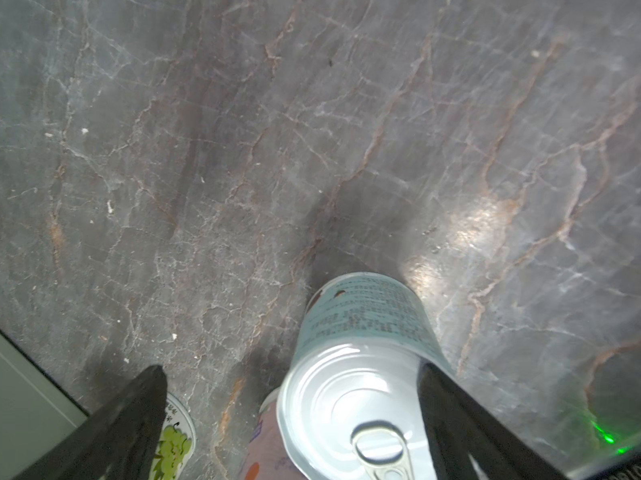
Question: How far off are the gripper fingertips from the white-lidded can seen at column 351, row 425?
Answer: 4 cm

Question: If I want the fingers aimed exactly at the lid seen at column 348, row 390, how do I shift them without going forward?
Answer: Right 2 cm / down 1 cm

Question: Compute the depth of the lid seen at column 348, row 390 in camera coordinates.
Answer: 10 cm

